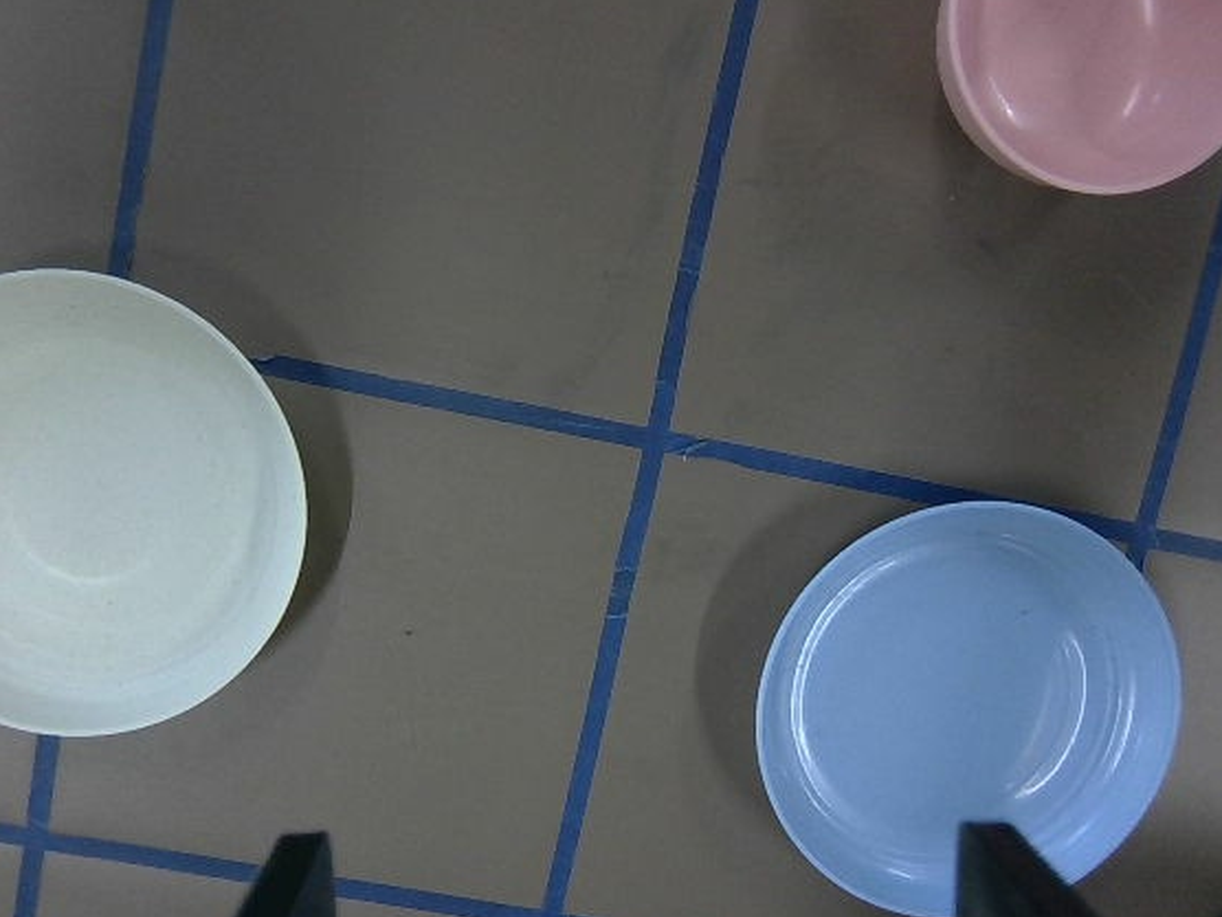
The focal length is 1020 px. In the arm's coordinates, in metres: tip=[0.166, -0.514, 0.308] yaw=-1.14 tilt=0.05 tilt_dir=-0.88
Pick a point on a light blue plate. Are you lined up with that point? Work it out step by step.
Light blue plate: at (976, 667)
Spot straight below the gripper: (560, 553)
Offset right in the picture ~ 0.198 m
Offset up in the picture ~ -0.061 m
Picture right, in the arm's axes = (cos(yaw), sin(yaw)) = (cos(-1.14), sin(-1.14)) = (0.418, -0.909)
Picture up, in the arm's axes = (-sin(yaw), cos(yaw)) = (0.909, 0.418)
Move = offset right * picture right + offset up * picture up = 0.198 * (0.418, -0.909) + (-0.061) * (0.909, 0.418) = (0.027, -0.205) m
Target = tip + move = (0.166, -0.514) + (0.027, -0.205) = (0.193, -0.719) m
Length of the move = sqrt(0.027**2 + (-0.205)**2) = 0.207 m
Lined up (within 0.02 m)? 0.207 >= 0.02, so no
